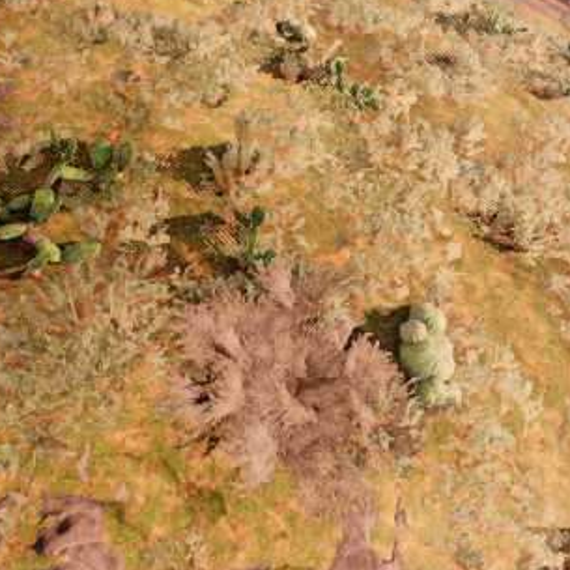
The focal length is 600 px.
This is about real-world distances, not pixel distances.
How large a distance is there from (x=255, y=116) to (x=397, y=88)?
181cm

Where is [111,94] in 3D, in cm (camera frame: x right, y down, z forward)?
(-141, -159, 494)

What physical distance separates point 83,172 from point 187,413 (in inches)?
72.6

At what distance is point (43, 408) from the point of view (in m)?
3.50

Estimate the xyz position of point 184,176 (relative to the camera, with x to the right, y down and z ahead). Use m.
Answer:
(-0.77, -0.87, 4.72)

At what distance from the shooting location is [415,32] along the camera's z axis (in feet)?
23.0

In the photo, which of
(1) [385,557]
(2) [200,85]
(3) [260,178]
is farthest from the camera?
(2) [200,85]

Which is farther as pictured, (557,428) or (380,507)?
(557,428)

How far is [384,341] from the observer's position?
4.30m

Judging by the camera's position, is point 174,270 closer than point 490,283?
Yes

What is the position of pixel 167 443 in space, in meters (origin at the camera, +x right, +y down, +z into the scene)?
(-0.61, 0.82, 3.56)

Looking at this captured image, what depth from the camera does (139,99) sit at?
4.98 m

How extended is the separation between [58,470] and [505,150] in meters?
5.12

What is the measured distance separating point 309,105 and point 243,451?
139 inches

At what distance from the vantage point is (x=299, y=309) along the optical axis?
12.9ft

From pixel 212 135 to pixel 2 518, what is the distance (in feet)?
10.1

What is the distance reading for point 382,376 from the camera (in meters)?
3.71

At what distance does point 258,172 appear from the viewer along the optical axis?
461cm

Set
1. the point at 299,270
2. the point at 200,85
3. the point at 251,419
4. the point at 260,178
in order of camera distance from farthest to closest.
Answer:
the point at 200,85, the point at 260,178, the point at 299,270, the point at 251,419

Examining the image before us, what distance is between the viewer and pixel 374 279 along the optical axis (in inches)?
177

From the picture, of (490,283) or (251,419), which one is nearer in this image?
(251,419)

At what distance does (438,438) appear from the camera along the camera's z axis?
13.0 feet

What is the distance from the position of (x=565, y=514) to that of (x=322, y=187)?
295cm
